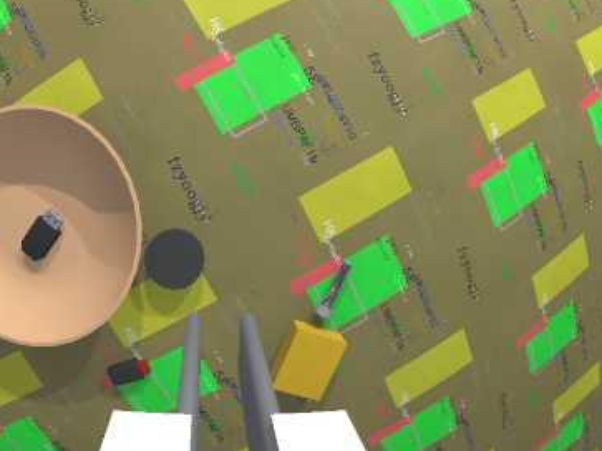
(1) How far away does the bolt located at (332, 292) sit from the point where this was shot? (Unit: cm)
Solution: 28.7 centimeters
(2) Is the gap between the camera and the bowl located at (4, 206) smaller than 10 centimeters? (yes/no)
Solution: no
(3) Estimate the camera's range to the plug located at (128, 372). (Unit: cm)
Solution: 26.5 centimeters
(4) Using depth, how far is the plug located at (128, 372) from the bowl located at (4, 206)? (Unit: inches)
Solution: 6.0 inches
